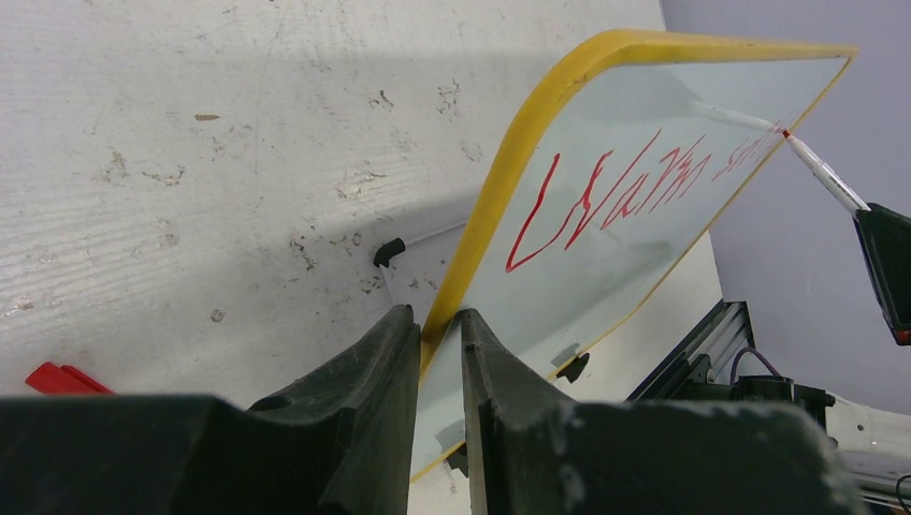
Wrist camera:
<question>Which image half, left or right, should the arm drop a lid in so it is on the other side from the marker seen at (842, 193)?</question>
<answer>left</answer>
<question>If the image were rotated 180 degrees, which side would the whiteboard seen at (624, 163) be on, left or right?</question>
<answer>left</answer>
